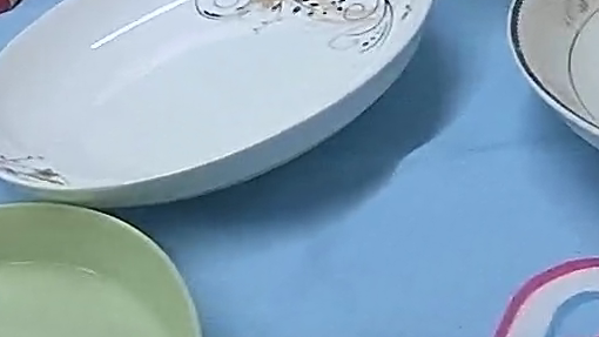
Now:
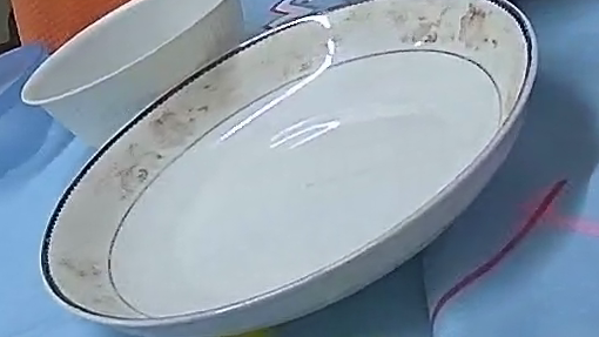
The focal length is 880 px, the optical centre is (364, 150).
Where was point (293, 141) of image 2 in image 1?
out of view
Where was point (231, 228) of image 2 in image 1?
out of view
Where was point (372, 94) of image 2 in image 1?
out of view
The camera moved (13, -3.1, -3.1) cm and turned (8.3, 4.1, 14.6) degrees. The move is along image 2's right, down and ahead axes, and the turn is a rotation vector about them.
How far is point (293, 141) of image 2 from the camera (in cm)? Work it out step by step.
Same point in image 1: out of view, so can't triangulate
Depth by eye ≈ 32.9 cm
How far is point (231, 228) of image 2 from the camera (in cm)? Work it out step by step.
Same point in image 1: out of view, so can't triangulate
Depth by eye ≈ 30.1 cm
